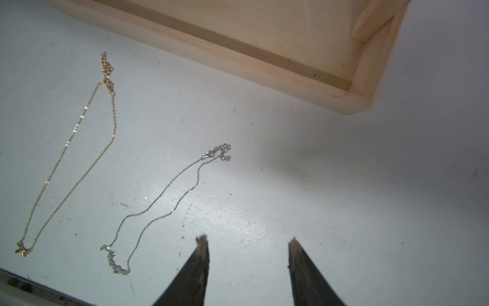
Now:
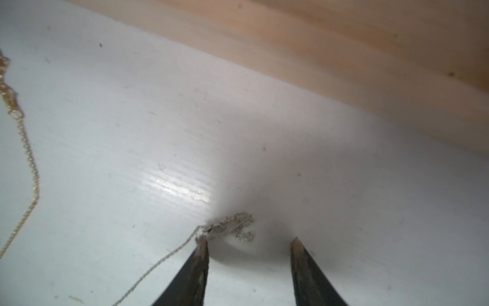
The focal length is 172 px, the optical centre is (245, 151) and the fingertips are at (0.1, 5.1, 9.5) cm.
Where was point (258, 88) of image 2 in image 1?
[231, 83]
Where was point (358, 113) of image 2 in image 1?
[278, 93]
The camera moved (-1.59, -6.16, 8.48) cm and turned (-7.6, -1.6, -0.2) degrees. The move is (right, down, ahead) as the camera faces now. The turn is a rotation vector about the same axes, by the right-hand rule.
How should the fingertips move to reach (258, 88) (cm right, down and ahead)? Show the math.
In image 1: (231, 83)
Lens distortion: small, but non-square pixels can throw off triangulation
Depth ~ 8.0 cm
Right of the camera ~ 0.6 cm
Down from the camera ~ -2.7 cm
Offset = (right, down, depth) - fingertips = (0.6, -2.7, 8.0) - (0.1, 5.1, 9.5) = (0.5, -7.8, -1.5) cm
Between the fingers? no
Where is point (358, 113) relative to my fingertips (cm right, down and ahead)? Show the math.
In image 1: (278, 93)
Lens distortion: small
With the camera's turn undone = (278, 93) rotated by (7.6, 1.6, 0.2) degrees = (285, 66)
Shift in x = 285 - 358 = -73 px
Pixels from centre = 285 - 245 = 40 px
Depth = (focal length * move right - pixels from centre * move ahead) / shift = (172 * (-1.59) - 40 * 8.48) / (-73) = (-273.48 - 339.2) / (-73) = -612.68 / (-73) = 8.4 cm
Right of the camera = (x - centre x) * depth / focal length = (358 - 245) * 8.4 / 172 = 5.5 cm
Down from the camera = (y - centre y) * depth / focal length = (113 - 151) * 8.4 / 172 = -1.9 cm
Offset = (right, down, depth) - fingertips = (5.5, -1.9, 8.4) - (0.1, 5.1, 9.5) = (5.4, -7.0, -1.1) cm
Between the fingers? no
